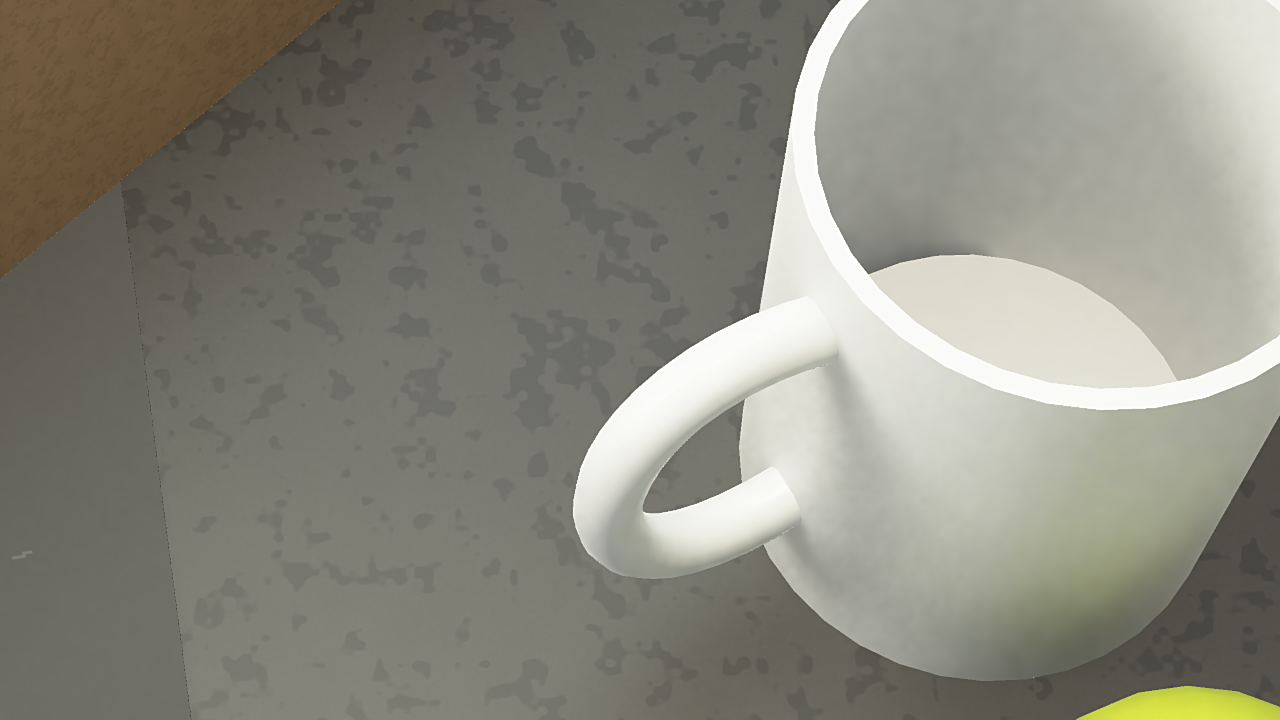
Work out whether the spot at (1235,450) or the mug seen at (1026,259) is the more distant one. The mug seen at (1026,259)
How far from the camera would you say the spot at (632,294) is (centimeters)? 45.9 centimetres
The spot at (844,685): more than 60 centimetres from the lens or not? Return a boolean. False
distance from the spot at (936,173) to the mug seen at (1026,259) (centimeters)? 3.3 centimetres
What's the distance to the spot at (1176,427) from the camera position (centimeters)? 35.0 centimetres
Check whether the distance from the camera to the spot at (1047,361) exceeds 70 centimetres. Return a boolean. False
